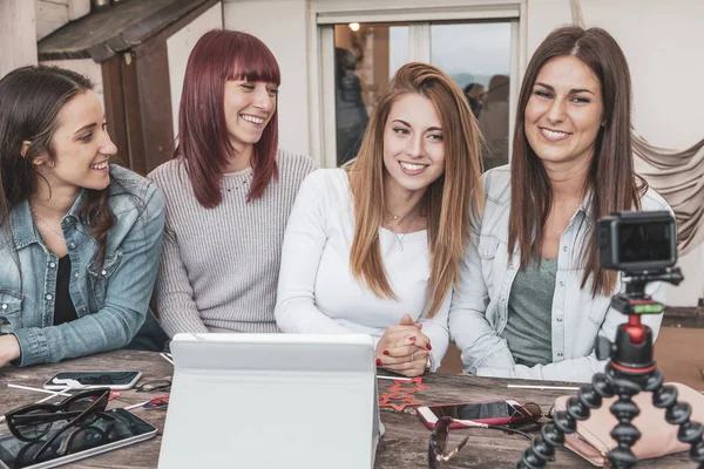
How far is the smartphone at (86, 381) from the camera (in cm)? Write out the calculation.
Edge pixels: (47, 381), (139, 379)
Actual span parallel to the image plane: about 17.7 cm
Span in the image = sqrt((139 - 47)^2 + (381 - 379)^2) = 92 px
Focal length: about 680 px
Depth = focal length * actual span / span in the image = 680 * 17.7 / 92 = 130.8 cm
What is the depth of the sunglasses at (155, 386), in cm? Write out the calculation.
Edge pixels: (136, 387), (171, 386)
Actual span parallel to the image plane: about 6.6 cm
Span in the image = sqrt((171 - 136)^2 + (387 - 386)^2) = 35 px
Depth = focal length * actual span / span in the image = 680 * 6.6 / 35 = 128.2 cm
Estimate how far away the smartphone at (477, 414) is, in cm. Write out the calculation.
Edge pixels: (418, 416), (524, 409)
Actual span parallel to the image plane: about 17.6 cm
Span in the image = sqrt((524 - 418)^2 + (416 - 409)^2) = 106 px
Depth = focal length * actual span / span in the image = 680 * 17.6 / 106 = 112.9 cm
